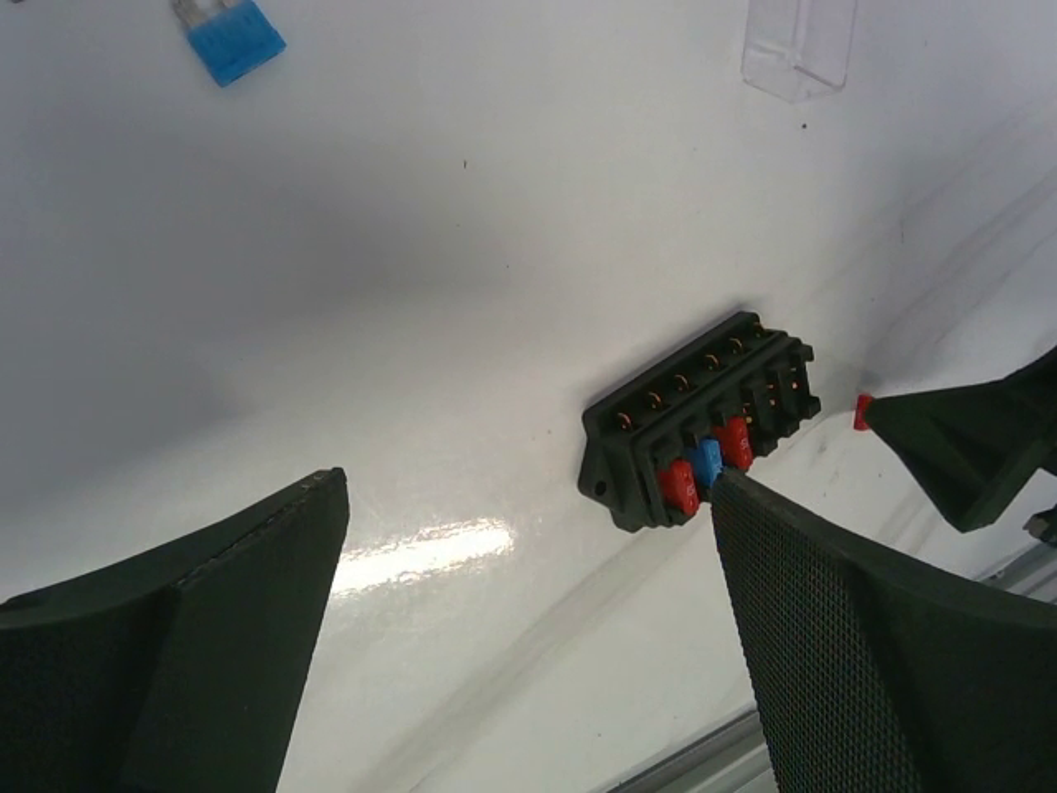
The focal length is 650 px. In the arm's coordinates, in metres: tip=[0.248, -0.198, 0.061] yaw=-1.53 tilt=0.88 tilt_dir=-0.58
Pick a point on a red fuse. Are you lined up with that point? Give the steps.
Red fuse: pixel (677, 479)
Where the gripper would land if lowered vertically: (404, 431)
Offset right in the picture ≈ 0.078 m
Offset up in the picture ≈ -0.020 m
Picture right, in the arm's axes = (cos(yaw), sin(yaw)) = (cos(-1.53), sin(-1.53)) = (0.041, -0.999)
Picture up, in the arm's axes = (-sin(yaw), cos(yaw)) = (0.999, 0.041)
Move = offset right × picture right + offset up × picture up = 0.078 × (0.041, -0.999) + (-0.020) × (0.999, 0.041) = (-0.017, -0.079) m
Target = tip + move = (0.248, -0.198) + (-0.017, -0.079) = (0.231, -0.277) m
Distance to move = √((-0.017)² + (-0.079)²) = 0.081 m
Lined up (within 0.02 m)? 0.081 ≥ 0.02, so no
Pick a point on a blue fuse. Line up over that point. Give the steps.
Blue fuse: pixel (233, 37)
Where the gripper would land if lowered vertically: (404, 431)
Offset right in the picture ≈ -0.040 m
Offset up in the picture ≈ 0.101 m
Picture right, in the arm's axes = (cos(yaw), sin(yaw)) = (cos(-1.53), sin(-1.53)) = (0.041, -0.999)
Picture up, in the arm's axes = (-sin(yaw), cos(yaw)) = (0.999, 0.041)
Move = offset right × picture right + offset up × picture up = -0.040 × (0.041, -0.999) + 0.101 × (0.999, 0.041) = (0.099, 0.044) m
Target = tip + move = (0.248, -0.198) + (0.099, 0.044) = (0.347, -0.154) m
Distance to move = √(0.099² + 0.044²) = 0.108 m
Lined up before moving (within 0.02 m)? 0.108 ≥ 0.02, so no
